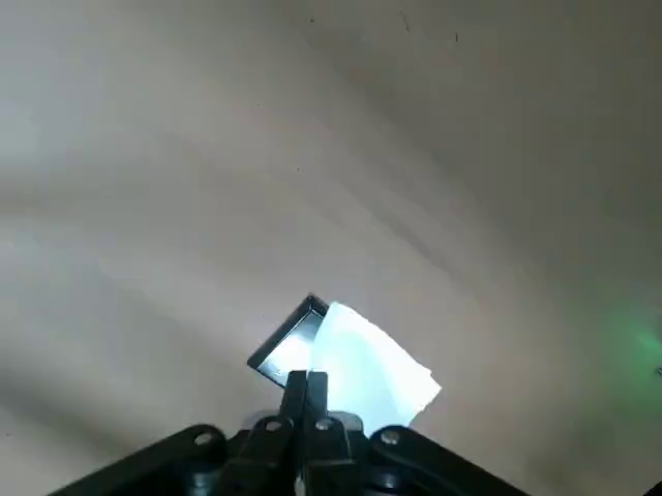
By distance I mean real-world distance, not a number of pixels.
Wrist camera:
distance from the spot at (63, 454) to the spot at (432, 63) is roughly seventy-three centimetres
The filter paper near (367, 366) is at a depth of seventeen centimetres.
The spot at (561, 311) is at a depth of fifty-six centimetres.
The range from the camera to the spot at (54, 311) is fifty-one centimetres.
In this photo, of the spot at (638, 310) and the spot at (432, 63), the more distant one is the spot at (638, 310).
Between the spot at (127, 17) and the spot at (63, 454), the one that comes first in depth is the spot at (127, 17).
